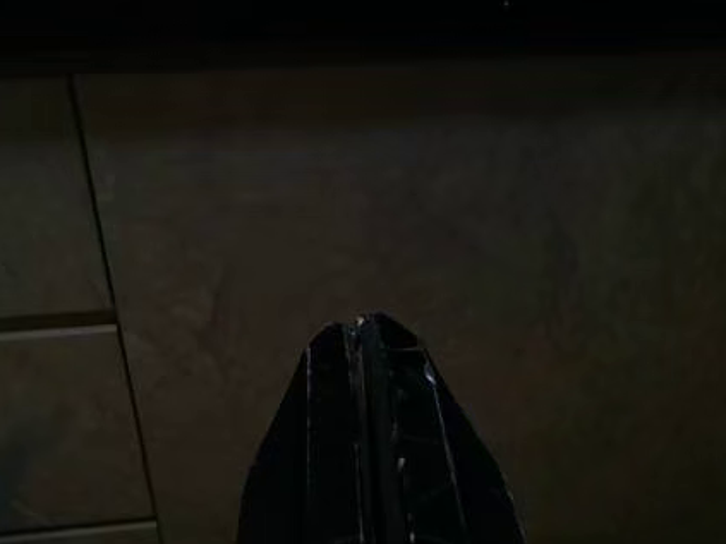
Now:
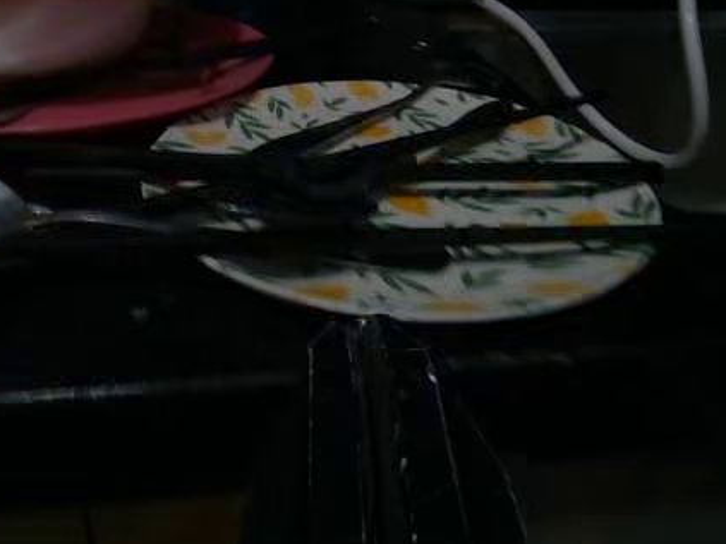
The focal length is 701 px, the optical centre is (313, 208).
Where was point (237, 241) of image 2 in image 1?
out of view
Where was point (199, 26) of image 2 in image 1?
out of view
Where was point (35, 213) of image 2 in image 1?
out of view
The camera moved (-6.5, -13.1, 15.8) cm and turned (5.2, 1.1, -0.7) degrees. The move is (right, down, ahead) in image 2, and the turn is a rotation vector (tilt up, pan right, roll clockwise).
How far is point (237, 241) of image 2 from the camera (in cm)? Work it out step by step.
Same point in image 1: out of view, so can't triangulate
Estimated depth ≈ 21.5 cm
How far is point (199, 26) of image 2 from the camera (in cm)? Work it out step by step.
Same point in image 1: out of view, so can't triangulate
Estimated depth ≈ 42.3 cm
